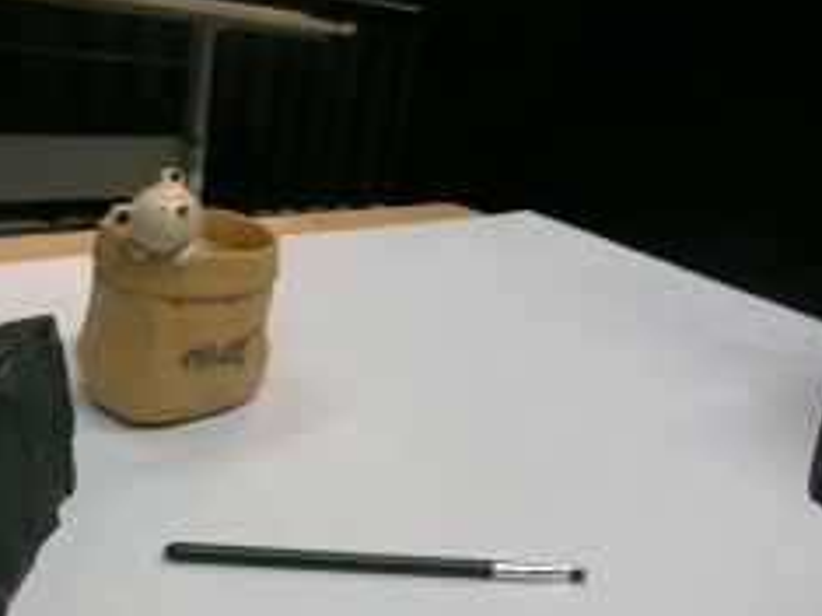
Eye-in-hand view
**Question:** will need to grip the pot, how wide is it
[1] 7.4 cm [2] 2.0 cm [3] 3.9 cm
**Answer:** 1

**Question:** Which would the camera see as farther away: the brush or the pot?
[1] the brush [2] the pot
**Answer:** 2

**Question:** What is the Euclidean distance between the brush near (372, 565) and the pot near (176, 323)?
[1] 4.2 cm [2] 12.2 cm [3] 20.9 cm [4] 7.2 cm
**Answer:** 2

